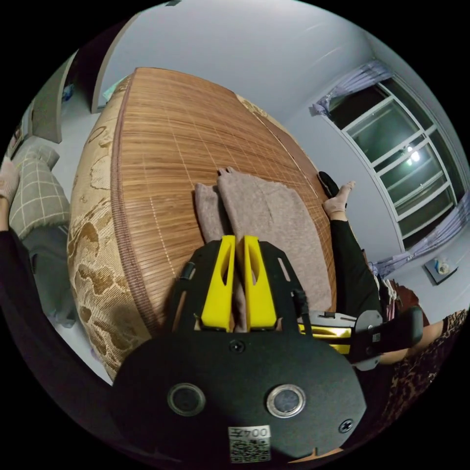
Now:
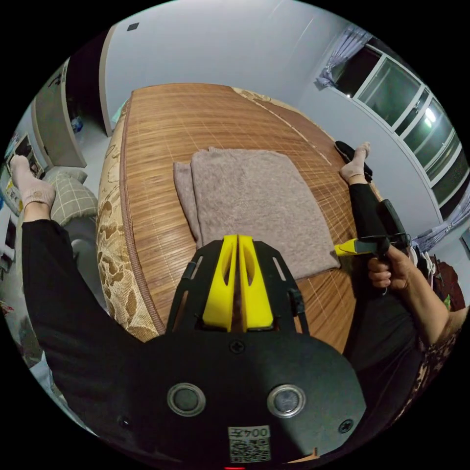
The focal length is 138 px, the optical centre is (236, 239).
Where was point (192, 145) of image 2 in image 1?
[208, 157]
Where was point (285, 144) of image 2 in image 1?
[286, 173]
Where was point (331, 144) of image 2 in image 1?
[315, 173]
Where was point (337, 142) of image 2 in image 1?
[320, 172]
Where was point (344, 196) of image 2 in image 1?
[327, 231]
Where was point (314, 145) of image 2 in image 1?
[305, 175]
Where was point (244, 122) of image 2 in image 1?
[251, 140]
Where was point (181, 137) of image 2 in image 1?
[194, 142]
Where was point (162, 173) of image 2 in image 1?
[175, 192]
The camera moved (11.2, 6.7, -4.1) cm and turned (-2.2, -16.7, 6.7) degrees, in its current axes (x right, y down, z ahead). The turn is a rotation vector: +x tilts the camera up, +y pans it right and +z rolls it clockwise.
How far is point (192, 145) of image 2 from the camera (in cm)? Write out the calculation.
Same point in image 1: (208, 157)
Lens distortion: too large to triangulate
Depth by eye ≈ 30.5 cm
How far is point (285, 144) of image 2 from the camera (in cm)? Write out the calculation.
Same point in image 1: (286, 173)
Lens distortion: too large to triangulate
Depth by eye ≈ 47.1 cm
